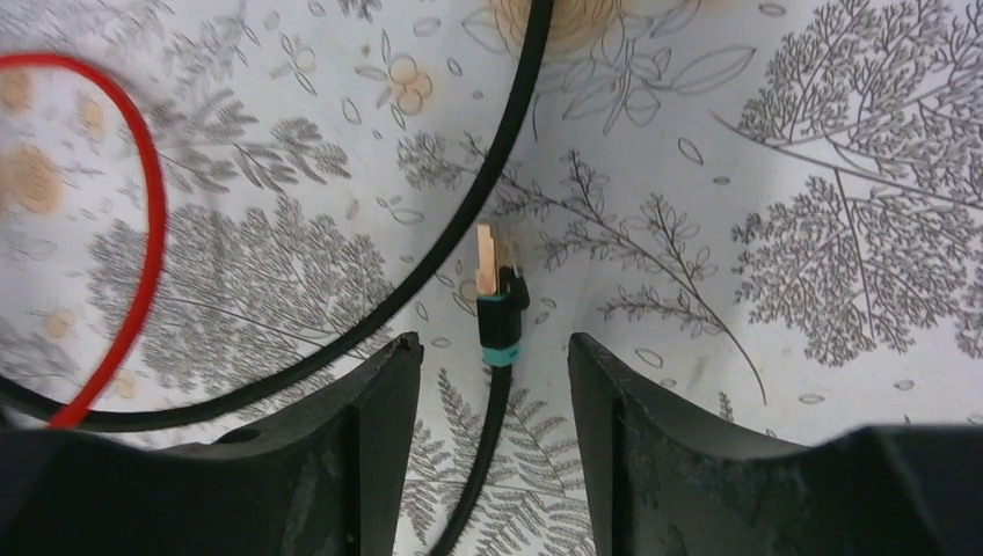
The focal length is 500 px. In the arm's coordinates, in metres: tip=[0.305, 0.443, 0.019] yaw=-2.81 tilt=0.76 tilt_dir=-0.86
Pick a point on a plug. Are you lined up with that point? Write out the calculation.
Plug: at (501, 304)
Spot straight below the gripper: (494, 344)
Error right in the image ≈ 0.004 m
Error up in the image ≈ 0.014 m
Image right, in the arm's axes = (cos(yaw), sin(yaw)) = (cos(-2.81), sin(-2.81)) = (-0.946, -0.326)
Image up, in the arm's axes = (-sin(yaw), cos(yaw)) = (0.326, -0.946)
Move = error right * image right + error up * image up = 0.004 * (-0.946, -0.326) + 0.014 * (0.326, -0.946) = (0.001, -0.015) m
New position = tip + move = (0.305, 0.443) + (0.001, -0.015) = (0.306, 0.428) m
Length of the move = sqrt(0.001^2 + (-0.015)^2) = 0.015 m
Lined up (within 0.02 m)? 0.015 < 0.02, so yes
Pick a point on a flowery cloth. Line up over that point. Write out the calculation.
Flowery cloth: at (812, 174)
Spot straight below the gripper: (494, 344)
Error right in the image ≈ 0.081 m
Error up in the image ≈ 0.049 m
Image right, in the arm's axes = (cos(yaw), sin(yaw)) = (cos(-2.81), sin(-2.81)) = (-0.946, -0.326)
Image up, in the arm's axes = (-sin(yaw), cos(yaw)) = (0.326, -0.946)
Move = error right * image right + error up * image up = 0.081 * (-0.946, -0.326) + 0.049 * (0.326, -0.946) = (-0.061, -0.073) m
New position = tip + move = (0.305, 0.443) + (-0.061, -0.073) = (0.244, 0.370) m
Length of the move = sqrt((-0.061)^2 + (-0.073)^2) = 0.095 m
Already lined up (within 0.02 m)? 0.095 >= 0.02, so no
